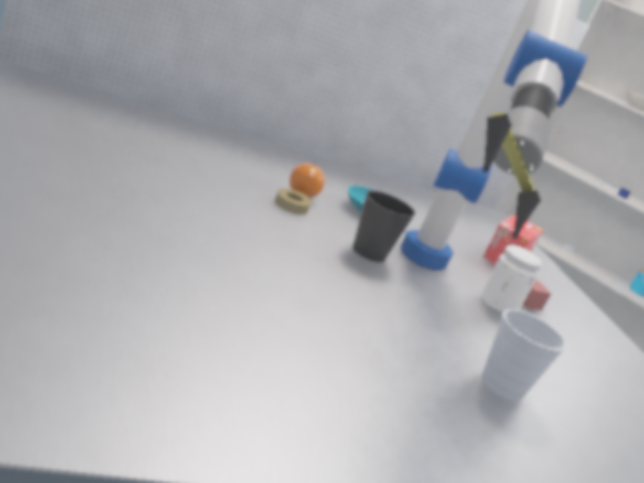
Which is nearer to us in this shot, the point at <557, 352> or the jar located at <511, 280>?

point at <557, 352>

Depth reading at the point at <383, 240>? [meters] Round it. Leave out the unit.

1.17

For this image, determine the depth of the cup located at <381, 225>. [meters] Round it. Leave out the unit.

1.16

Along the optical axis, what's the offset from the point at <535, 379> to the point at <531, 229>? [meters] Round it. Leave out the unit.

0.51

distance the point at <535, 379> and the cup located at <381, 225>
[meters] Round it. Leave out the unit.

0.35

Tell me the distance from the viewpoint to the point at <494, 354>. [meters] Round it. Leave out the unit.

0.94

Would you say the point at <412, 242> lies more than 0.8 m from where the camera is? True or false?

true

